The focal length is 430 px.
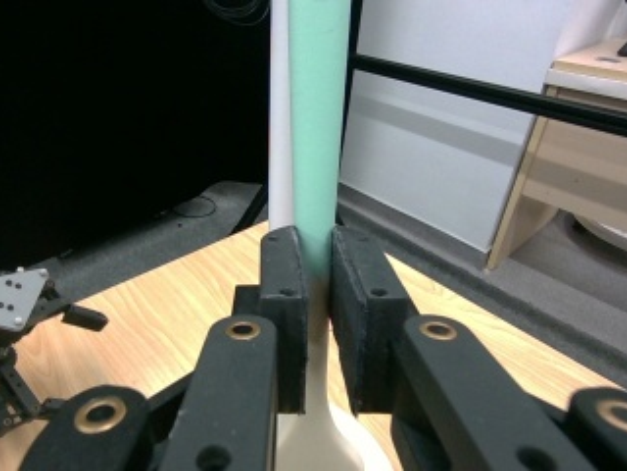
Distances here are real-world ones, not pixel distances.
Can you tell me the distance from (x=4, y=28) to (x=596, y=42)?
1.671 metres

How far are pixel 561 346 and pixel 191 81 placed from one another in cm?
145.5

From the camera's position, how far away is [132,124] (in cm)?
138.5

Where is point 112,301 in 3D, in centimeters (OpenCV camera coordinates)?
(-26.6, 8.7, 54.2)

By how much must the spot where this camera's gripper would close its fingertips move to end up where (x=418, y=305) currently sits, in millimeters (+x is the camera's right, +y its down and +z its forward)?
(137, 85, 459)

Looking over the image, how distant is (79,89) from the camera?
3.966 feet

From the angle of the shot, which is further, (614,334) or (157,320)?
(614,334)

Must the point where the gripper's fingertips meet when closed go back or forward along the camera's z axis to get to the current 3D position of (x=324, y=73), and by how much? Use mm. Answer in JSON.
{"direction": "back", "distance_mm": 31}

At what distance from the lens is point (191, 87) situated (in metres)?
1.486

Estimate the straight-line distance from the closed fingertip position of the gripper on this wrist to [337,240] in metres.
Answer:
0.017

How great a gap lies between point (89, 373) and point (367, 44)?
1498mm

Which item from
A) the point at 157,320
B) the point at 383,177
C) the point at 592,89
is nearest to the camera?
the point at 157,320

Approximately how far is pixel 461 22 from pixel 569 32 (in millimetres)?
289

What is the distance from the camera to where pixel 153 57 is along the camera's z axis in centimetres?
133.7

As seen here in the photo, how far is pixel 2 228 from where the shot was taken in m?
1.220

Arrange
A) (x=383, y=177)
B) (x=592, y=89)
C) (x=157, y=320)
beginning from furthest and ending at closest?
(x=383, y=177)
(x=592, y=89)
(x=157, y=320)

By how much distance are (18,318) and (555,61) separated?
136.5 cm

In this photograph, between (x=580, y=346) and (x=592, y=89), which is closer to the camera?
(x=592, y=89)

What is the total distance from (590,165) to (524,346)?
3.142 feet

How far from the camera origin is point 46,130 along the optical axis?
118.9cm

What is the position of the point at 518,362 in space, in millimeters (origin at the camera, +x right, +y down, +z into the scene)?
(231, 144, 504)

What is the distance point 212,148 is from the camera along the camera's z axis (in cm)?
168.2

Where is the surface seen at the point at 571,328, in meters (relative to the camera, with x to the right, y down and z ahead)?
(0.780, 0.284, 1.361)

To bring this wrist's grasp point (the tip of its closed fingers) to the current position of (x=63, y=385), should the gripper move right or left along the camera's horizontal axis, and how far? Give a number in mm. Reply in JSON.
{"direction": "left", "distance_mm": 266}

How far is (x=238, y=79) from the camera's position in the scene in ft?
5.331

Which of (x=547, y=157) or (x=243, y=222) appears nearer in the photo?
(x=547, y=157)

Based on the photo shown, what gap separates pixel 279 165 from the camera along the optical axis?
17.4 centimetres
